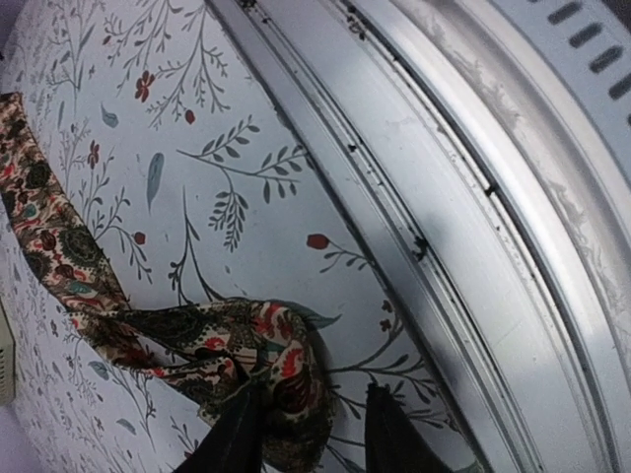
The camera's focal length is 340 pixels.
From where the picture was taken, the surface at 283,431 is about 10 centimetres away.
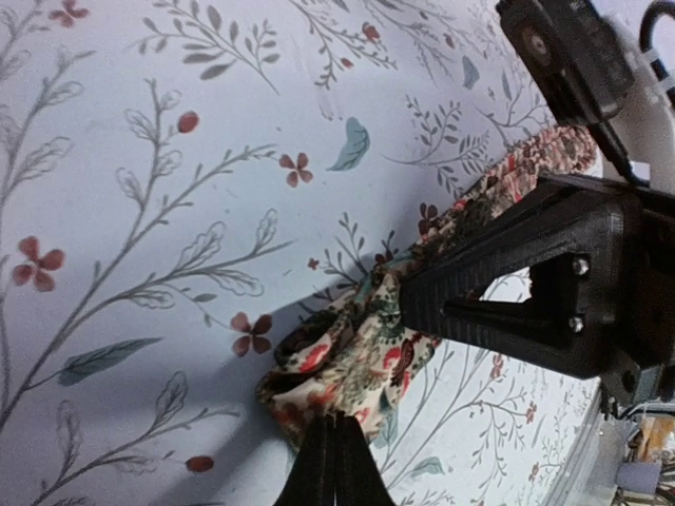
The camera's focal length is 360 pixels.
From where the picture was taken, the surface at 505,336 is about 11 centimetres away.
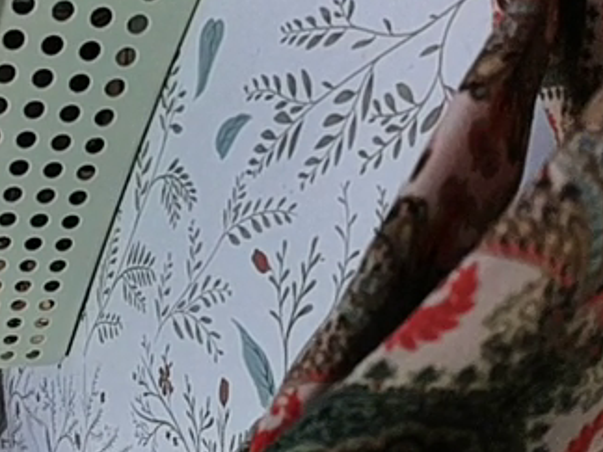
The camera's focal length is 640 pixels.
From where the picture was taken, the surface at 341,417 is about 6 centimetres away.
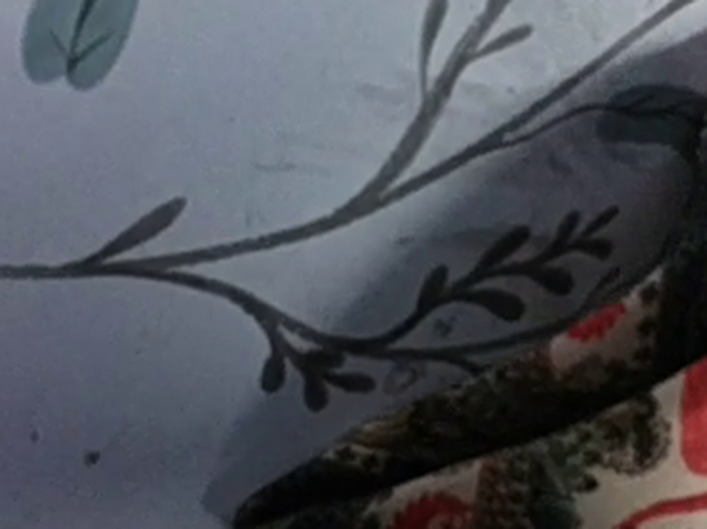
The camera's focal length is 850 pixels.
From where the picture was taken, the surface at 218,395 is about 9 centimetres away.
